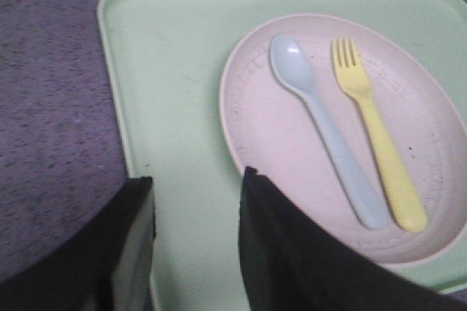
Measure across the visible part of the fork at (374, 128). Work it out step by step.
True size ≈ 16.1 cm
Edge pixels: (337, 39), (417, 231)
Size in the image = √((417 − 337)² + (231 − 39)²) = 208 px
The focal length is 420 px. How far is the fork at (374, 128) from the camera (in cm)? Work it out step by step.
Distance = focal length × true size / size in the image = 420 × 16.1 / 208 = 32.5 cm
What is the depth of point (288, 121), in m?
0.316
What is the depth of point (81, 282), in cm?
6.6
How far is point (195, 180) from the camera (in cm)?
27.8
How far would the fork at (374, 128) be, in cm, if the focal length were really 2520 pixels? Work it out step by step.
Distance = focal length × true size / size in the image = 2520 × 16.1 / 208 = 195.1 cm
